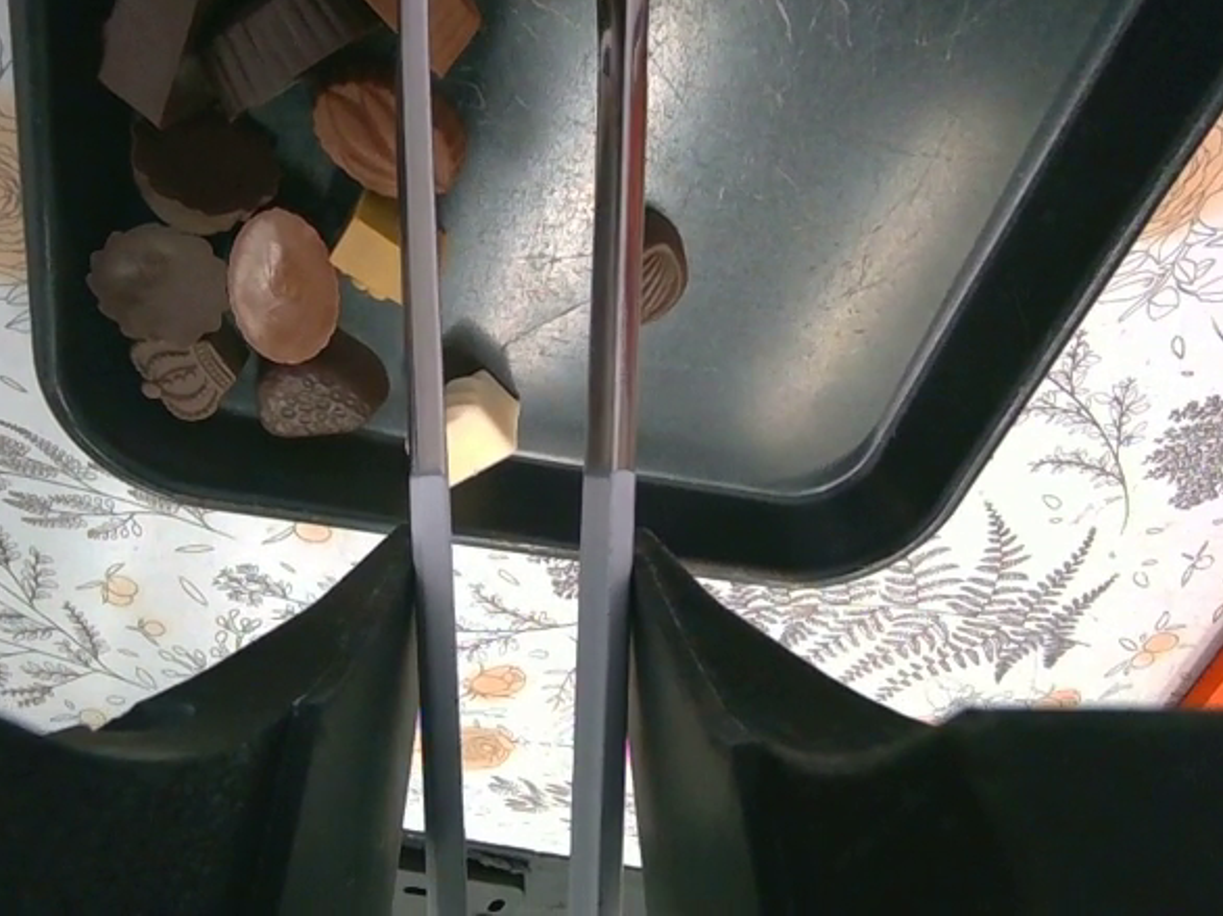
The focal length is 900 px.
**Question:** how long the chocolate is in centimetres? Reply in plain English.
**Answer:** Based on the photo, the length of the chocolate is estimated at 3.7 cm.

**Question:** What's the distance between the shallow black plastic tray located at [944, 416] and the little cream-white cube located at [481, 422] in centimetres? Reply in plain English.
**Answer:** The vector from the shallow black plastic tray to the little cream-white cube has a length of 13.0 cm.

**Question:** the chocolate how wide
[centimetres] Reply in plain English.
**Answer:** Measured across, the chocolate comes to 2.5 cm.

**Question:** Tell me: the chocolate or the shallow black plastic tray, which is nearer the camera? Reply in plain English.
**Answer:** For the chocolate versus the shallow black plastic tray, closer to the camera is the chocolate.

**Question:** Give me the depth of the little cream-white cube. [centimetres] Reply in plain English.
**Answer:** The little cream-white cube has a depth from the camera of 22.3 cm.

